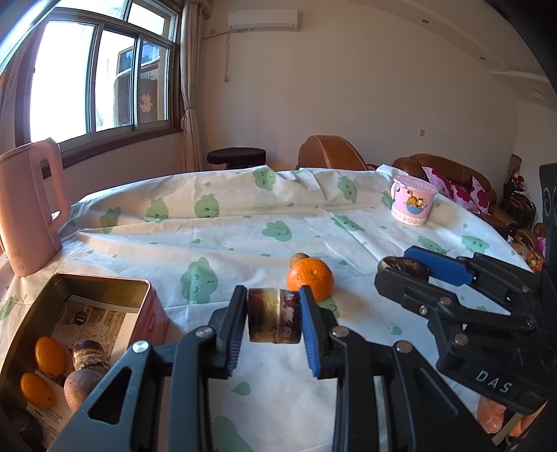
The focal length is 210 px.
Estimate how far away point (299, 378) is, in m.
0.14
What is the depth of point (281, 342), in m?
0.11
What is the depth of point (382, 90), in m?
1.83
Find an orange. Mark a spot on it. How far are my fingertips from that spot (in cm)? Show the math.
Where the fingertips would meet: at (272, 293), depth ~ 13.1 cm
Orange: at (312, 272), depth ~ 19.7 cm
Ahead = object depth - fingertip depth = 19.7 - 13.1 = 6.6 cm
Right of the fingertips ~ 3.8 cm
Down from the fingertips ~ -0.2 cm
Total distance = sqrt(ahead**2 + right**2 + down**2) = sqrt(6.6**2 + 3.8**2 + (-0.2)**2) = 7.6 cm
